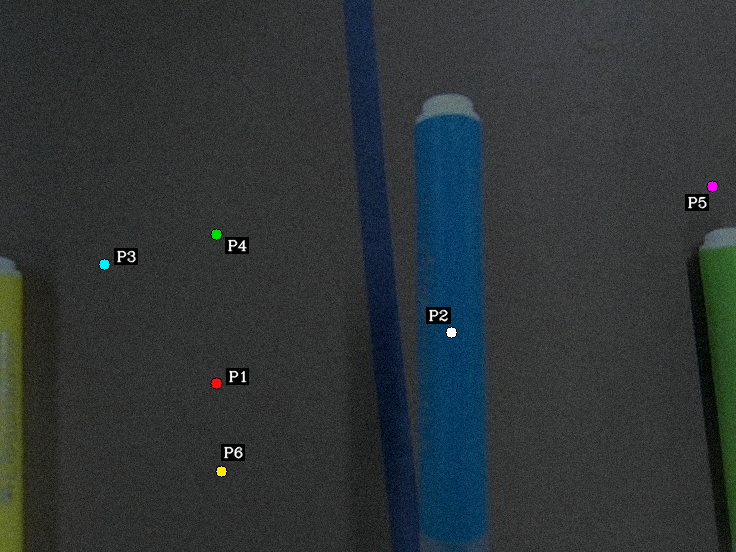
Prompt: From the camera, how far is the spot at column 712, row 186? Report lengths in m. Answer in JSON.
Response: {"result_m": 0.200}

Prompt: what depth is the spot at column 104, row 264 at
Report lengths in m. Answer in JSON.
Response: {"result_m": 0.213}

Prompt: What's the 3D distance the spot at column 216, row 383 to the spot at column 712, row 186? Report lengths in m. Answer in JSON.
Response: {"result_m": 0.167}

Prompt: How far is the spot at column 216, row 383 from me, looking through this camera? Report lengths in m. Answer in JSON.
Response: {"result_m": 0.207}

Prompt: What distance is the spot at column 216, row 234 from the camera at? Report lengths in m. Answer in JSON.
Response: {"result_m": 0.211}

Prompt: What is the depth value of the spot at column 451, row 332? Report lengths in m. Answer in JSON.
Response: {"result_m": 0.135}

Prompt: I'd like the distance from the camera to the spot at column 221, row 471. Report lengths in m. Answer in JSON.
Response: {"result_m": 0.205}

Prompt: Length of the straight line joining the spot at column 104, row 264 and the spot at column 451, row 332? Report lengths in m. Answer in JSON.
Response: {"result_m": 0.129}

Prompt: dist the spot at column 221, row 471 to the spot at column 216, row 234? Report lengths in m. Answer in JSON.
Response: {"result_m": 0.074}

